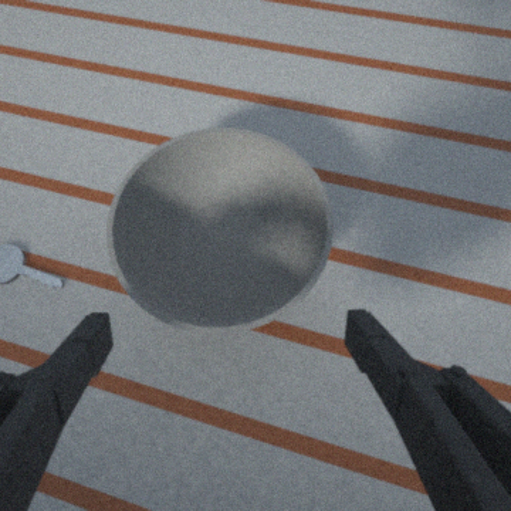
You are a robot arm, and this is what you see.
To aim at the spot at pixel [176, 198], where should the TCP go, across and up or down?

Move the gripper 3.2 cm left and 4.7 cm up.

In gripper coordinates, how is the bowl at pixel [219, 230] offset from the fingertips?

Looks like 0.6 cm left, 2.7 cm up and 7.2 cm forward.

Looking at the gripper, is the key off to its left or its right?

The key? left.

if the hand moves 10 cm straight ahead, does it still fall short of the key

no

